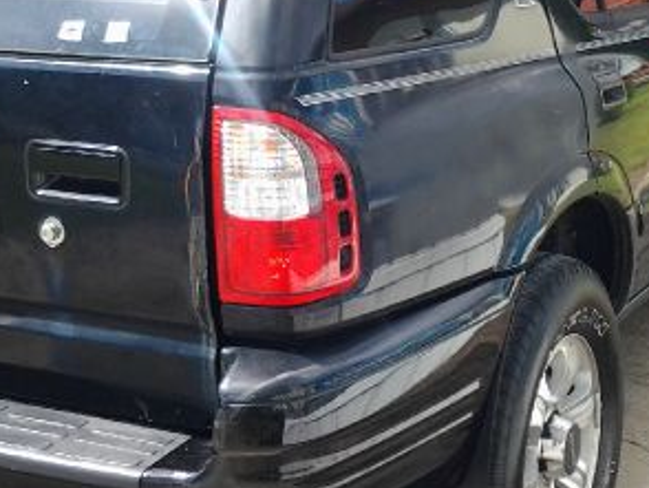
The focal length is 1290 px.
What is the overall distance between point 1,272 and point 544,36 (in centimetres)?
129

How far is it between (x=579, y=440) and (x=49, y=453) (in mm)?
1384

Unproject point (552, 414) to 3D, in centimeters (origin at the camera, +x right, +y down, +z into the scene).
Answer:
(52, 38, 291)

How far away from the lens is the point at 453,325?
7.98 feet

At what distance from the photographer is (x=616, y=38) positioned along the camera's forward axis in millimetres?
3184

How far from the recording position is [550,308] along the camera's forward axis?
2713mm

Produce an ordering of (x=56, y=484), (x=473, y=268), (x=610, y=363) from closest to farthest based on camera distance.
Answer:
(x=56, y=484) < (x=473, y=268) < (x=610, y=363)

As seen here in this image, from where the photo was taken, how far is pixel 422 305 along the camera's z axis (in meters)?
2.40

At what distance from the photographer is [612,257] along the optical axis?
331cm

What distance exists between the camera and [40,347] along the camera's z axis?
91.5 inches

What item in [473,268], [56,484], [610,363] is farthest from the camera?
[610,363]

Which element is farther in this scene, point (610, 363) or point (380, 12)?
point (610, 363)

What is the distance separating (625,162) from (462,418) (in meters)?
0.97

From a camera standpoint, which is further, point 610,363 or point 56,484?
point 610,363

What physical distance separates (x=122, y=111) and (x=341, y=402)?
2.00 feet

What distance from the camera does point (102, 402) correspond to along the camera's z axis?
2.30 metres

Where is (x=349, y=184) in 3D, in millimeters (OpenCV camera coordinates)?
(44, -102, 2193)

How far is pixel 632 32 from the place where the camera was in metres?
3.29

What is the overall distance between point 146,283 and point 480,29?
2.98 ft

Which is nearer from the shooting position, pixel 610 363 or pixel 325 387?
pixel 325 387

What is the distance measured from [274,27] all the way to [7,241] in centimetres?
62

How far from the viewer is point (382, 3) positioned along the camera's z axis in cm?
237

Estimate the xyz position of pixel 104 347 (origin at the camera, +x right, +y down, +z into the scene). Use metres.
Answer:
(-0.38, 0.18, 2.26)
